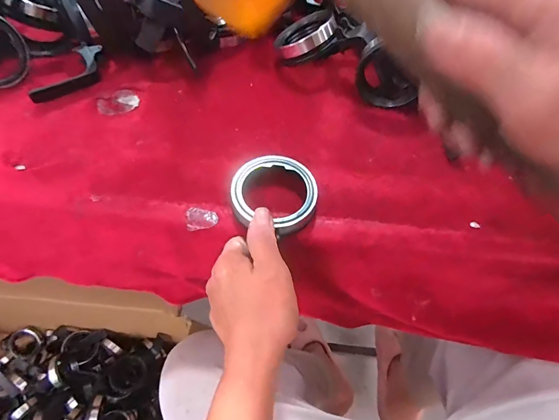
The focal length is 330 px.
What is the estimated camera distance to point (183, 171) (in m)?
0.307

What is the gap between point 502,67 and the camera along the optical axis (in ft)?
0.415

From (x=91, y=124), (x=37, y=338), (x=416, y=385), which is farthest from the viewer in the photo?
(x=37, y=338)

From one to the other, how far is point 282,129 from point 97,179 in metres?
0.178

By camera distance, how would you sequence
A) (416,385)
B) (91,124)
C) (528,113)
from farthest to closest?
(416,385), (91,124), (528,113)

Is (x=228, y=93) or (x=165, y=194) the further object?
(x=228, y=93)

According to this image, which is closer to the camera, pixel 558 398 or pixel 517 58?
pixel 517 58

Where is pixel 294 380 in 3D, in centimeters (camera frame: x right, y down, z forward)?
(1.9, 21.1, 41.5)

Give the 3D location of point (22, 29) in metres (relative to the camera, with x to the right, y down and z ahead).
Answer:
(-0.281, -0.197, 0.366)

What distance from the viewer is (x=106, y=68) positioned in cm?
37.7

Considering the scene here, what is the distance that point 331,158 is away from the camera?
1.052 feet

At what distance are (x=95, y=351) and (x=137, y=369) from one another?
0.108m

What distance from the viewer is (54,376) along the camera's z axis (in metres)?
0.653

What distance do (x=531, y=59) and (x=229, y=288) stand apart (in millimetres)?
202

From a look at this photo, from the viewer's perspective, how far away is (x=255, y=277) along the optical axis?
0.744 ft

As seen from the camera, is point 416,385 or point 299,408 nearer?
point 299,408

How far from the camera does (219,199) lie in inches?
11.55

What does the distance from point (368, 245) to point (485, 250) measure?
102 millimetres

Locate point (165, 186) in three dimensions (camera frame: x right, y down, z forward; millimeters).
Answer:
(-100, -20, 295)

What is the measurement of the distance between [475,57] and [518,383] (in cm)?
37.2

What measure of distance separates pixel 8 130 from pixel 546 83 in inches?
16.07

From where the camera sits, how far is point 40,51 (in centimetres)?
38.1

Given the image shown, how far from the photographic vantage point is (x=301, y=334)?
70.1 cm
